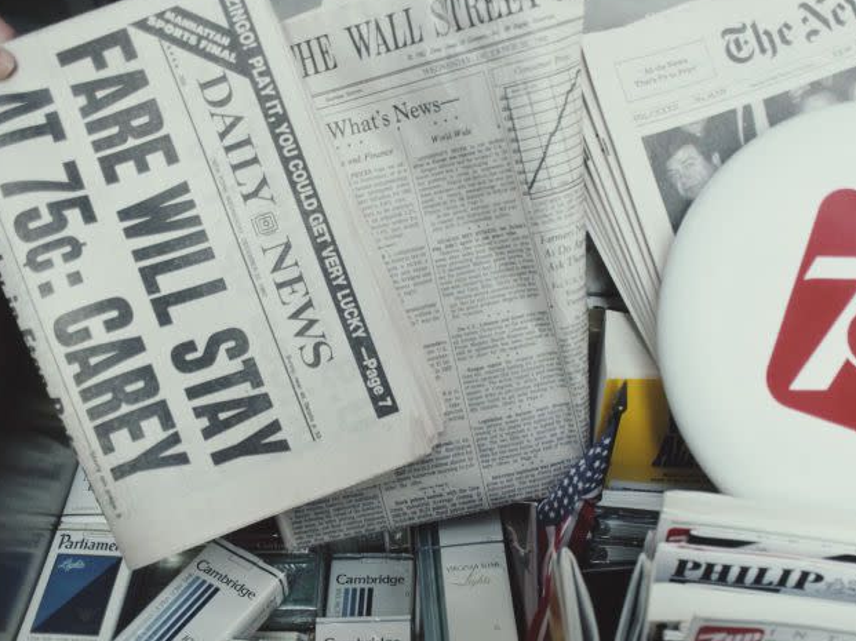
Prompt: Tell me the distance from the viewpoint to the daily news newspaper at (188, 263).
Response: ~52.0 cm

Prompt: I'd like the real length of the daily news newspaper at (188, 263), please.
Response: ~28.0 cm

